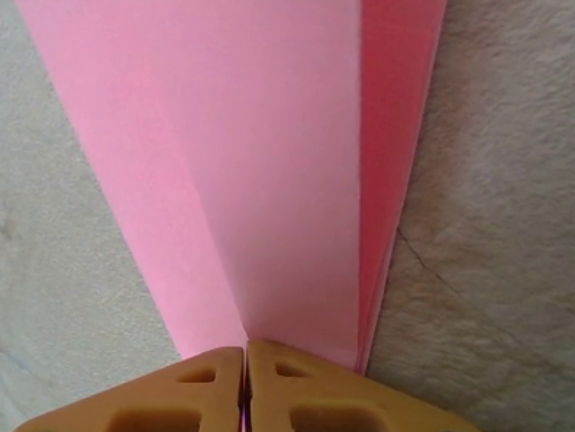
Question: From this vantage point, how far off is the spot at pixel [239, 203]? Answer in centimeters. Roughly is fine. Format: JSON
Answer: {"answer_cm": 9}

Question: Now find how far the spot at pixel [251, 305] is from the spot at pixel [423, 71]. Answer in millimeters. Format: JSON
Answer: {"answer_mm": 45}

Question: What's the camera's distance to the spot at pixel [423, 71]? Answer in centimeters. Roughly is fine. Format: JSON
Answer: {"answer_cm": 6}

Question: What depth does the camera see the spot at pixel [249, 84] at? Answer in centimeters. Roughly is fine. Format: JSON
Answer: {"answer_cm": 8}

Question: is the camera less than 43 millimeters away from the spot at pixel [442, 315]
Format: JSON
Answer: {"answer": false}

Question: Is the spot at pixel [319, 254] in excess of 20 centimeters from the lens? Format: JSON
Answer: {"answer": false}

